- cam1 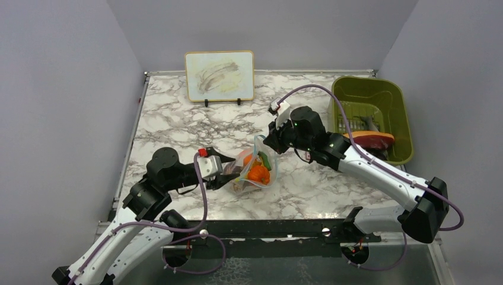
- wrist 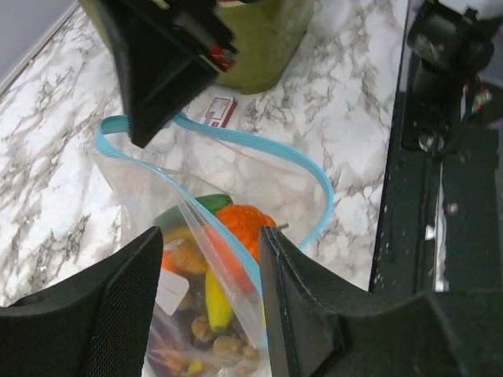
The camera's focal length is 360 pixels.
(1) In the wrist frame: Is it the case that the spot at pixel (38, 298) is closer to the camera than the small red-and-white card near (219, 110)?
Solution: yes
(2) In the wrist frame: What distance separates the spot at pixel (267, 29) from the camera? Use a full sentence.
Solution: The spot at pixel (267, 29) is at a depth of 46.2 cm.
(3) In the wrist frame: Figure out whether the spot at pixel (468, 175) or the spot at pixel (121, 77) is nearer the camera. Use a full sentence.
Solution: Checking the spot at pixel (121, 77) against the spot at pixel (468, 175), the one with less depth is the spot at pixel (121, 77).
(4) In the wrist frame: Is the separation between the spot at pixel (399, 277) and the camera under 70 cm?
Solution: yes
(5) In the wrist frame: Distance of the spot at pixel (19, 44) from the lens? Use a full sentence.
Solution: The estimated depth of the spot at pixel (19, 44) from the camera is 70.4 cm.
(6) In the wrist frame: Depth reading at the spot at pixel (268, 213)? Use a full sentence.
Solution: The camera is separated from the spot at pixel (268, 213) by 45.0 cm.
